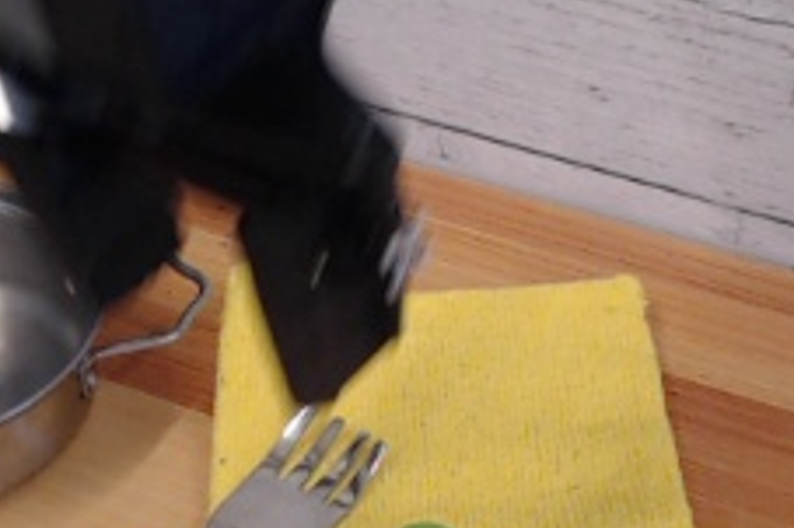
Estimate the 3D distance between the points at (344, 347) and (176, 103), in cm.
5.8
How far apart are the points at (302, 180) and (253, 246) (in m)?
0.014
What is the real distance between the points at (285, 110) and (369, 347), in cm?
5.9
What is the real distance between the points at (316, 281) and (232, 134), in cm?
2.8
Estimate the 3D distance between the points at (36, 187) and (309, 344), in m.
0.066
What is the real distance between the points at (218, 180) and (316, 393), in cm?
4.1
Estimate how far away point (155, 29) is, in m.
0.339
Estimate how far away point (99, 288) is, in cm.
41.6
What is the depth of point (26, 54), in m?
0.369
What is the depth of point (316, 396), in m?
0.379
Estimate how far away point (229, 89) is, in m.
0.352
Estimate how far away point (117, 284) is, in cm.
41.9
